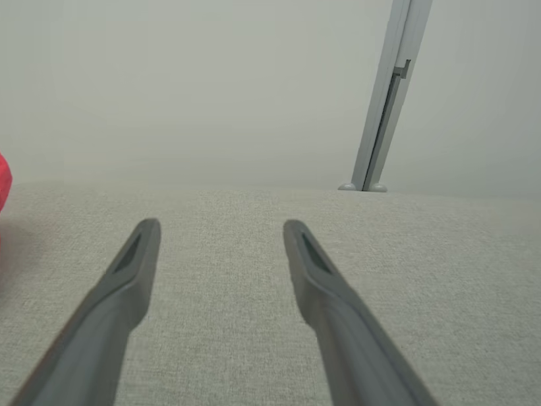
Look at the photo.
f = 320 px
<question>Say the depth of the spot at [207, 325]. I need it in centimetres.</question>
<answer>22.6 cm</answer>
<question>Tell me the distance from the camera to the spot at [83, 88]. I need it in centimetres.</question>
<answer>63.9 cm</answer>
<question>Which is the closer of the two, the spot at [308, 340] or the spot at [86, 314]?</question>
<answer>The spot at [86, 314]</answer>
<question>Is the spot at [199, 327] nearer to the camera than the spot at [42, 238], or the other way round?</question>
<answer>The spot at [199, 327]</answer>
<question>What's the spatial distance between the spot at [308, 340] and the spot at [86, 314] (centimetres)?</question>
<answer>18.5 cm</answer>
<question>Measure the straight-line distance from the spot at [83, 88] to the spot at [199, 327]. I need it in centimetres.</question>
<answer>63.2 cm</answer>
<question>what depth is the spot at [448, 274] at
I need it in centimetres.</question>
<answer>29.7 cm</answer>
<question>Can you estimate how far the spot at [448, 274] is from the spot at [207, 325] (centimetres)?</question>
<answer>21.2 cm</answer>
